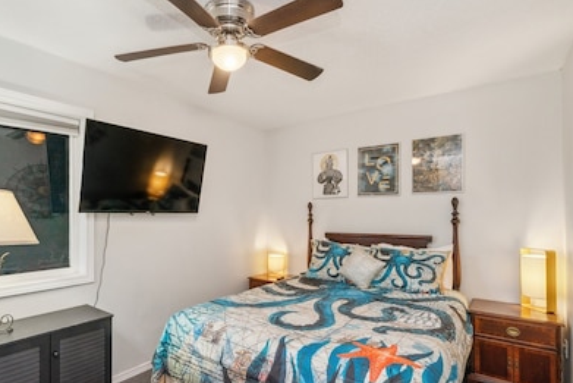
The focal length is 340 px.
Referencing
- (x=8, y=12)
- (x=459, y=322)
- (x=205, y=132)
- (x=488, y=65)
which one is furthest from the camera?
(x=205, y=132)

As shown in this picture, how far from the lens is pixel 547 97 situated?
10.5 feet

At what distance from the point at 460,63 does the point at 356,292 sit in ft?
6.53

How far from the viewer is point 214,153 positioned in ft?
12.6

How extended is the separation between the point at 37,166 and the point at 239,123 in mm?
2311

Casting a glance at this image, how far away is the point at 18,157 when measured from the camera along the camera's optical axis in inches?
91.0

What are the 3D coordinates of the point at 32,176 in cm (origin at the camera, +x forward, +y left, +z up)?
(240, 192, 10)

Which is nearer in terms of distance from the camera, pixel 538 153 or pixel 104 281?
pixel 104 281

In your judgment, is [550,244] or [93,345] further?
[550,244]

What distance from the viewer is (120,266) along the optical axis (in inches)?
110

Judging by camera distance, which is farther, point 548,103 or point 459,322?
point 548,103

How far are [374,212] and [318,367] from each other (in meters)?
2.44

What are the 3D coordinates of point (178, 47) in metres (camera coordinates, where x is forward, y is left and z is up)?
(1.83, 0.59, 0.75)

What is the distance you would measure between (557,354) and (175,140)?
3.42 m

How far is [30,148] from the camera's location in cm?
238

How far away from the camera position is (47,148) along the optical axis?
2488 mm

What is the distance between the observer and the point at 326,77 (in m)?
3.03

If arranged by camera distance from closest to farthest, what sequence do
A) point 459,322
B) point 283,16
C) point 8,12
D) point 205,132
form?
point 283,16 → point 8,12 → point 459,322 → point 205,132

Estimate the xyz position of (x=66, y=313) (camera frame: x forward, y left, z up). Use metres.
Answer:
(2.19, 1.56, -0.86)

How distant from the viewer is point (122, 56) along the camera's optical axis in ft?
6.33

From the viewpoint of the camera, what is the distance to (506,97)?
3353mm

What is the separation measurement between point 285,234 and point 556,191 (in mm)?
2663

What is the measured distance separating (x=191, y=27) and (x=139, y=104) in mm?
1175
